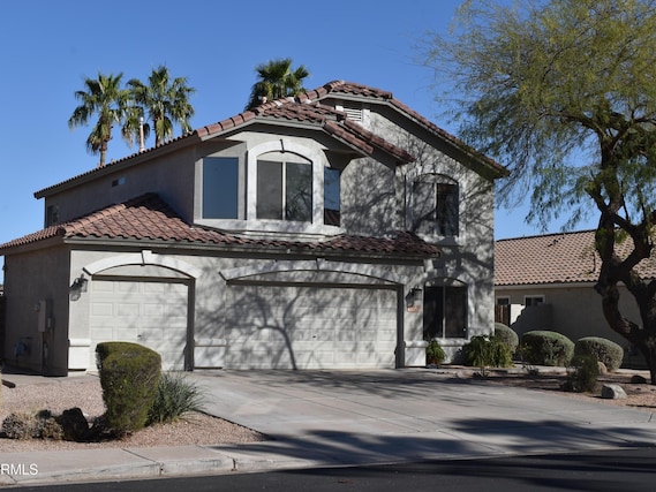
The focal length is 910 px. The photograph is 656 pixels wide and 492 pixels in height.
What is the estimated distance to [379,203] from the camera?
24350 mm

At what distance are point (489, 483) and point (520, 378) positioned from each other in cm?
1238

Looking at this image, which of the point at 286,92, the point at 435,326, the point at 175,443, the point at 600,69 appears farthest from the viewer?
the point at 286,92

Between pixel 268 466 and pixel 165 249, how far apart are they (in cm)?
1022

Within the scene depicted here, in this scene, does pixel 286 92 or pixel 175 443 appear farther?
pixel 286 92

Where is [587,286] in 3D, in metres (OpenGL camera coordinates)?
(9.06, -1.41, -31.79)

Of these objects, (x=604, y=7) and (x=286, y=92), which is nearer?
(x=604, y=7)

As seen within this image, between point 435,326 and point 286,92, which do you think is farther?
point 286,92

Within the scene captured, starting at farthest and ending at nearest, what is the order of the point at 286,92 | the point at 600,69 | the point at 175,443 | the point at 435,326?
the point at 286,92 → the point at 435,326 → the point at 600,69 → the point at 175,443

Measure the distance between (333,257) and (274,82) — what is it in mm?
14519

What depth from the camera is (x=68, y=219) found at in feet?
96.4

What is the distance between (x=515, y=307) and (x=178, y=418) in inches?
871

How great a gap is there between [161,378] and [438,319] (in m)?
12.7

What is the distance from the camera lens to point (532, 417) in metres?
15.9

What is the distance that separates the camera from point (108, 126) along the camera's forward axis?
41674 mm

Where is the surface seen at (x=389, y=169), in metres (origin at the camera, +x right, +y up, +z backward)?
(1.65, 2.06, -24.60)

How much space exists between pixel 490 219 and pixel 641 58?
8605 mm

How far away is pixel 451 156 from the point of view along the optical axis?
1027 inches

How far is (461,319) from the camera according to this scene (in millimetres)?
25798

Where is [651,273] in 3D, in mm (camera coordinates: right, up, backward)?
(10616, -907, -29829)

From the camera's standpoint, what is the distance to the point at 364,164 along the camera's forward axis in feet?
79.5

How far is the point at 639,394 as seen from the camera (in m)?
19.6

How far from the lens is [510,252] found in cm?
3891
